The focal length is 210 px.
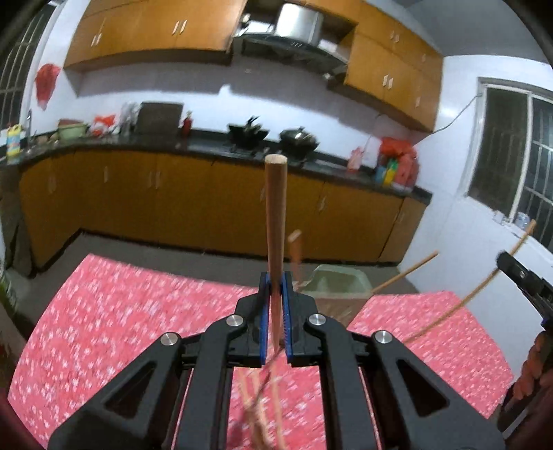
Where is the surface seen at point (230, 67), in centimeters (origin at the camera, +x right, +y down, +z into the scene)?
(-38.5, -133.1, 141.7)

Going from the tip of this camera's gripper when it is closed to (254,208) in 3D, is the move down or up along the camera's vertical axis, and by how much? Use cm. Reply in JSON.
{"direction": "up", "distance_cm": 14.1}

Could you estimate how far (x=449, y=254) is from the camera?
4.531ft

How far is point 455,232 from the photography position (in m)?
1.345

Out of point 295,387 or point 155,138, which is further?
point 155,138

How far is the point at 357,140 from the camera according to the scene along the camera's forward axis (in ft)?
6.170

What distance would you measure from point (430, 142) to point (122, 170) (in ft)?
8.839

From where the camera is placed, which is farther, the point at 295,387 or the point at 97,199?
the point at 97,199

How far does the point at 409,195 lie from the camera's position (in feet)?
5.288

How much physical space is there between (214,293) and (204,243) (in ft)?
3.722

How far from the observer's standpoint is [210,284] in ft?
1.406

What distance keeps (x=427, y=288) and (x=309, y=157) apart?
5.478 feet

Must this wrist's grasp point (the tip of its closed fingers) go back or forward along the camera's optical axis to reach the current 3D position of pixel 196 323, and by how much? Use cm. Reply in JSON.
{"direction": "forward", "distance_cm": 20.1}

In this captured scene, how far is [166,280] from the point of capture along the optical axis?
398 mm

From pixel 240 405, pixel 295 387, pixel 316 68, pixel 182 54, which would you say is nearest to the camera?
pixel 240 405

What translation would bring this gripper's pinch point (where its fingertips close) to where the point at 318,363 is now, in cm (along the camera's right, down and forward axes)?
(1.6, 1.6, -6.5)

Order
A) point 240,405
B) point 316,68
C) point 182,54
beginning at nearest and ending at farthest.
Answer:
1. point 240,405
2. point 182,54
3. point 316,68

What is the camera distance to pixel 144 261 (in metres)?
1.254

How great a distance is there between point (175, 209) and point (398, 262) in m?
2.138

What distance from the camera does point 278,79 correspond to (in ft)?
5.030

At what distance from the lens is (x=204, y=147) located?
1.289 meters

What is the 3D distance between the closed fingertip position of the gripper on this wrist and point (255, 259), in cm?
153.4

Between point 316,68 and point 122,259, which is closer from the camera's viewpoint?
point 122,259

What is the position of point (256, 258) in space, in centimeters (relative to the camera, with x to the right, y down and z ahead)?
(-15.3, 26.4, 164.8)

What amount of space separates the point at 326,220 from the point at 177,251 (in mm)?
1141

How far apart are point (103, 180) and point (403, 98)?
248.3 cm

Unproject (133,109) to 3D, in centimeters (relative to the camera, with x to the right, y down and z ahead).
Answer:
(-120.7, -97.6, 131.9)
